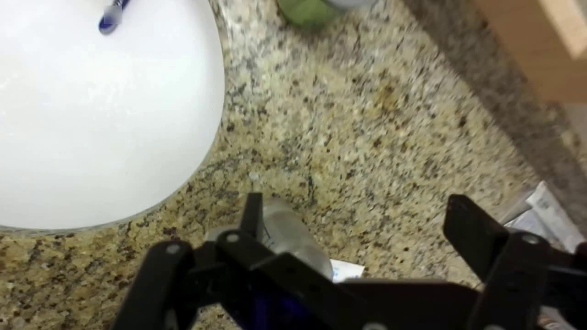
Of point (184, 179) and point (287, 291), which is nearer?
point (287, 291)

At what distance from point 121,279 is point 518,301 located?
0.359 metres

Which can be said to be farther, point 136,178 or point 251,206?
point 136,178

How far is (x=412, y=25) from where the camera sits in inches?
14.34

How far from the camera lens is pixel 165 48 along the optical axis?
30.8 cm

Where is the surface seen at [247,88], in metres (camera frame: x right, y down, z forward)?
(-0.045, -0.077, 0.331)

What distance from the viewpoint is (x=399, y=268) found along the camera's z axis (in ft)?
1.462

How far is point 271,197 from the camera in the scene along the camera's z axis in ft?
1.205

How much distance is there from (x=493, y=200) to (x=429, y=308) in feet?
1.475

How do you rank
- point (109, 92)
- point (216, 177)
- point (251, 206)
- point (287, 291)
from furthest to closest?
point (216, 177), point (109, 92), point (251, 206), point (287, 291)

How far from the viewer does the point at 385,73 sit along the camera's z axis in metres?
0.371

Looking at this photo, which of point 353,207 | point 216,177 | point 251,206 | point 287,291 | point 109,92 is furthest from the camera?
point 353,207

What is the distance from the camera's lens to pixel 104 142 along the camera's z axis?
31.3 centimetres

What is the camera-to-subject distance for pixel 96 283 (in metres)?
0.338

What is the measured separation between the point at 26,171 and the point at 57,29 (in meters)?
0.127

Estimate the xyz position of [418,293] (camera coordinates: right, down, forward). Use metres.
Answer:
(0.034, 0.035, 0.092)

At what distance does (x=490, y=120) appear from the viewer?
16.93 inches

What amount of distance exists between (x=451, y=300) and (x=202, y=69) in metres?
0.291

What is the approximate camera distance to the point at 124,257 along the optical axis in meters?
0.339

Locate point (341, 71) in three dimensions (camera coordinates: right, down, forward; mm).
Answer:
(50, -100, 355)

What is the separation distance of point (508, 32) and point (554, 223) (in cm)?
34.1

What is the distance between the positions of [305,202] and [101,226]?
8.18 inches

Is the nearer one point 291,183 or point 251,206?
point 251,206
